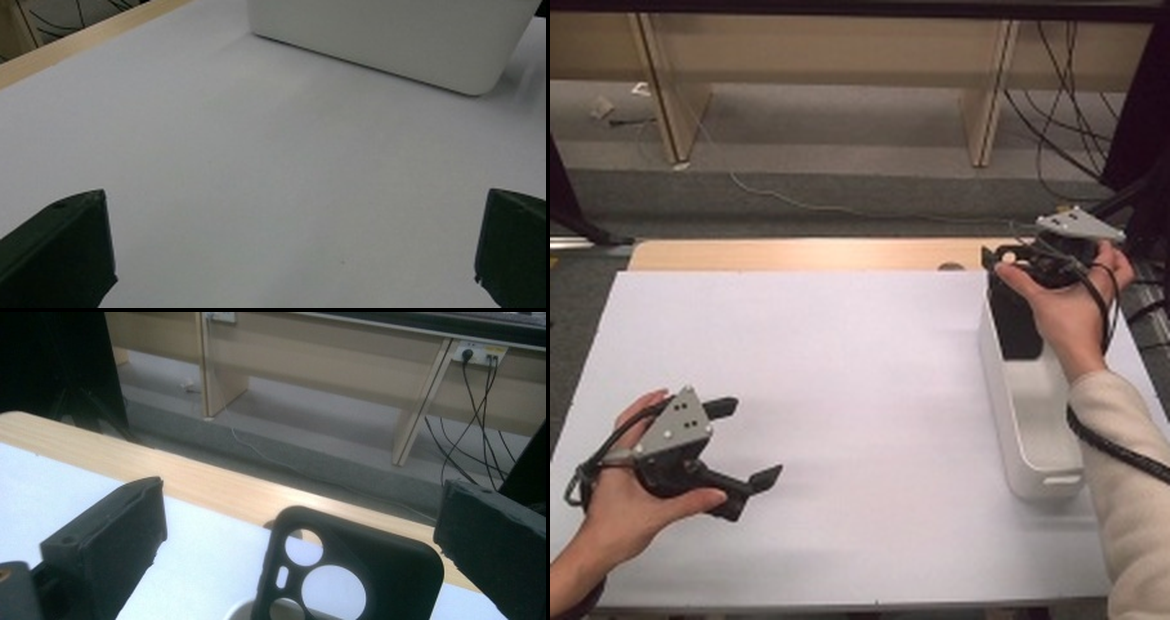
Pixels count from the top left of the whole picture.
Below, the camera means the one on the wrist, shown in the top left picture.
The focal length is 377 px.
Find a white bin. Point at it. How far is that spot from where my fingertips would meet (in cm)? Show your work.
Where the fingertips would meet: pixel (296, 200), depth ≈ 11.4 cm
White bin: pixel (399, 20), depth ≈ 32.9 cm
Ahead = object depth − fingertip depth = 32.9 − 11.4 = 21.5 cm
Right of the fingertips ≈ 11.0 cm
Down from the fingertips ≈ -14.4 cm
Straight-line distance = √(ahead² + right² + down²) = √(21.5² + 11.0² + (-14.4)²) = 28.1 cm
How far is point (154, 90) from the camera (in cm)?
36.0
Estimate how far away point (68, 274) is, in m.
0.070
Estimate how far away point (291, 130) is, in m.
0.315
